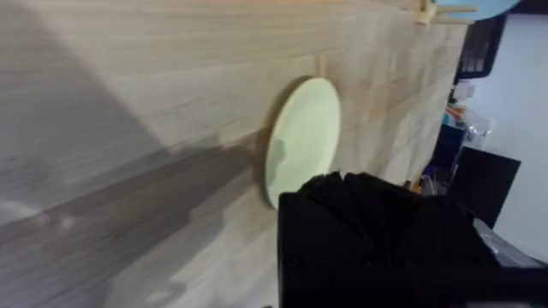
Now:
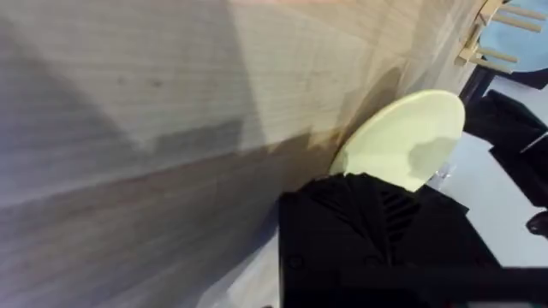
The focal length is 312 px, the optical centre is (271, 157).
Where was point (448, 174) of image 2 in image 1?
[489, 131]
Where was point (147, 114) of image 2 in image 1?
[15, 178]
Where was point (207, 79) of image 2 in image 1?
[58, 144]
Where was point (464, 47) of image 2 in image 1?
[421, 11]
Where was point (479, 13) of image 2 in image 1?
out of view
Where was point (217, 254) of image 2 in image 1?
[152, 258]
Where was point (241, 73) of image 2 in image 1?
[90, 130]
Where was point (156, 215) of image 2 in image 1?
[61, 239]
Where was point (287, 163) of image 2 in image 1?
[194, 176]
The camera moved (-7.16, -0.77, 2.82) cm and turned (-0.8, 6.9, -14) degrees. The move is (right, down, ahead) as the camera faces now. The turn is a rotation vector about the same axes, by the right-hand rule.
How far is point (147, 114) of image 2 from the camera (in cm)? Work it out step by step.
Same point in image 1: (15, 178)
Lens distortion: small
Without the rotation = (15, 178) rotated by (0.8, -6.9, 14) degrees = (-52, 101)
Parallax in x = -52 − 147 = -199 px
Pixels from centre = -52 − 271 = -323 px
Depth = (focal length × move right − pixels from centre × move ahead) / parallax = (312 × (-7.16) − (-323) × 2.82) / (-199) = (-2233.92 − (-910.86)) / (-199) = -1323.06 / (-199) = 6.6 cm
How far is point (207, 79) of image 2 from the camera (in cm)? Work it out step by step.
Same point in image 1: (58, 144)
Lens distortion: small
Without the rotation = (58, 144) rotated by (0.8, -6.9, 14) degrees = (9, 77)
Parallax in x = 9 − 207 = -198 px
Pixels from centre = 9 − 271 = -262 px
Depth = (focal length × move right − pixels from centre × move ahead) / parallax = (312 × (-7.16) − (-262) × 2.82) / (-198) = (-2233.92 − (-738.84)) / (-198) = -1495.08 / (-198) = 7.6 cm
